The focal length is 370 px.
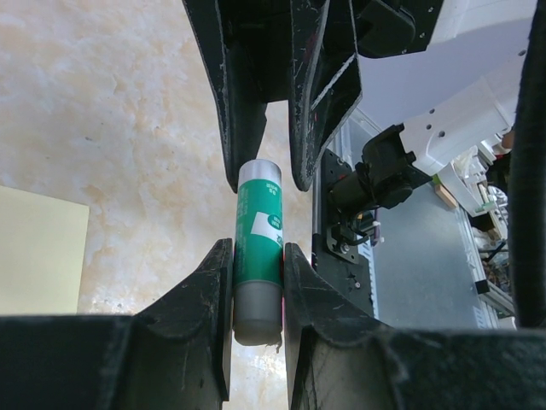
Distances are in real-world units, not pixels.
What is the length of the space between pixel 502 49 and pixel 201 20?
72.7 cm

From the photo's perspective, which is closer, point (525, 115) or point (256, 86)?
point (525, 115)

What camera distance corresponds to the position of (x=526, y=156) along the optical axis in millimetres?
73

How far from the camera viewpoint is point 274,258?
0.443 feet

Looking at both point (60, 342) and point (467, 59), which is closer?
point (60, 342)

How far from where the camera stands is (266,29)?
0.631 feet

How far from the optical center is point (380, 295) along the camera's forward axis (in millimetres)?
560

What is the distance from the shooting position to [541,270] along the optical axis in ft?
0.250

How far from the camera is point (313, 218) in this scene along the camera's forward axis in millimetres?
535

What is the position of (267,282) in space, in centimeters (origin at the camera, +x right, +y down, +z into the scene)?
(-0.2, 2.7, 12.7)

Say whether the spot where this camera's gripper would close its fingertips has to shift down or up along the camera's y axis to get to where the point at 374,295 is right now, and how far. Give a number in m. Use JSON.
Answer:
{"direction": "down", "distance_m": 0.114}

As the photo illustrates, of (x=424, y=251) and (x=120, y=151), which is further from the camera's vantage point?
(x=424, y=251)

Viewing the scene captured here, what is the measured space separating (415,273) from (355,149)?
257 millimetres

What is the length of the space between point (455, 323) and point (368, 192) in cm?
35.5

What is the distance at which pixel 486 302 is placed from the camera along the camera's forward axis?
33.06 inches

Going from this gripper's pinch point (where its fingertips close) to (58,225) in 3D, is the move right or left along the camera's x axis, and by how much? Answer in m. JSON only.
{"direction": "left", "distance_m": 0.166}

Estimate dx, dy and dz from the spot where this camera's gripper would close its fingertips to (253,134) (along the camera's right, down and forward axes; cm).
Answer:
(-0.4, -5.6, 4.5)

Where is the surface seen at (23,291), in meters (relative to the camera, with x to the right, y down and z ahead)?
(-0.177, 0.061, 0.251)

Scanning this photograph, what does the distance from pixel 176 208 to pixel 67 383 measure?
0.355 metres

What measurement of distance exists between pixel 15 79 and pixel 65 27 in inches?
3.82

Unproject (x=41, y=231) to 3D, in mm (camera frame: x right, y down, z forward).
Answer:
(-180, 20, 276)

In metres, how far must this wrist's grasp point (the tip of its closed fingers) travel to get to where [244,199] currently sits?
0.023

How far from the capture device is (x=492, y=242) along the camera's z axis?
3.007 m

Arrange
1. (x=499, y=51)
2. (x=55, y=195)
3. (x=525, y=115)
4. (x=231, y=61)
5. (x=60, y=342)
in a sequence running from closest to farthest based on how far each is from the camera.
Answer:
(x=60, y=342) < (x=525, y=115) < (x=231, y=61) < (x=55, y=195) < (x=499, y=51)

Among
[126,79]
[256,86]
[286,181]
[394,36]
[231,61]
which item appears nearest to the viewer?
[231,61]

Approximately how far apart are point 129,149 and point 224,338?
30.0 centimetres

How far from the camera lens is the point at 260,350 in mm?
372
